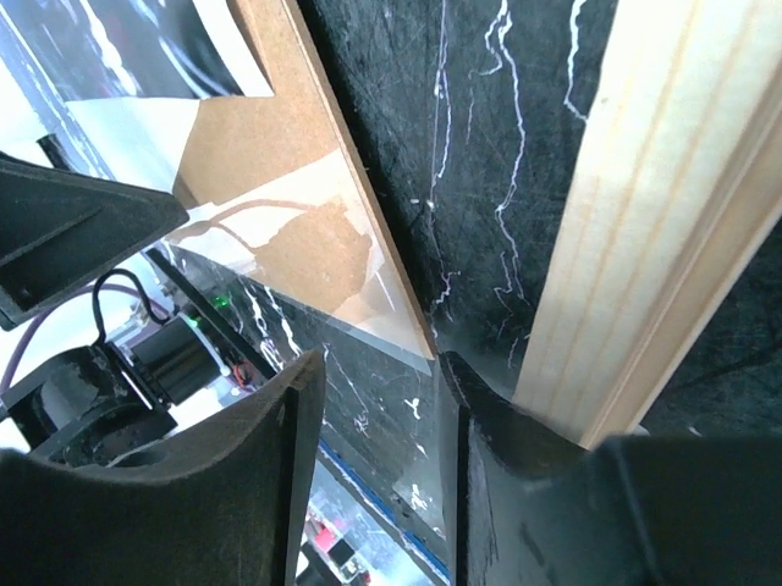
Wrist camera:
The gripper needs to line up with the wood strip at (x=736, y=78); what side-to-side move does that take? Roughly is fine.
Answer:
4 centimetres to the right
